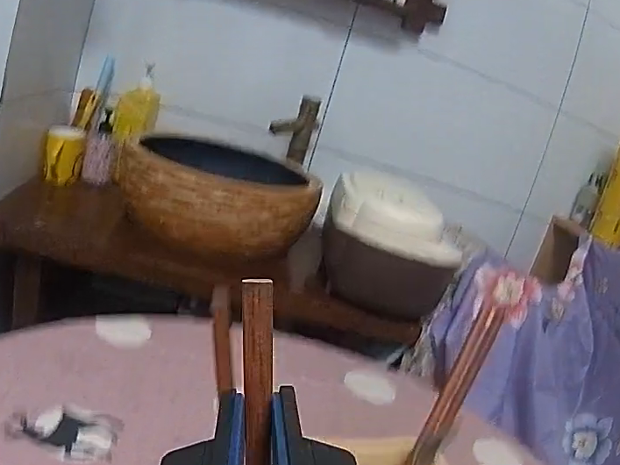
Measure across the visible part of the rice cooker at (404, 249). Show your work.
Physical size ≈ 23.6 cm
Edges: (324, 230), (461, 263)
Size in the image = √((461 - 324)² + (263 - 230)²) = 141 px
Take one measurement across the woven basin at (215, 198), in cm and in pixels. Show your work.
Physical size ≈ 34.4 cm
Edges: (119, 175), (309, 222)
Size in the image = √((309 - 119)² + (222 - 175)²) = 196 px
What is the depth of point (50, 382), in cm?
50.4
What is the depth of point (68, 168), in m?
1.075
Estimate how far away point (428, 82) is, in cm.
118.6
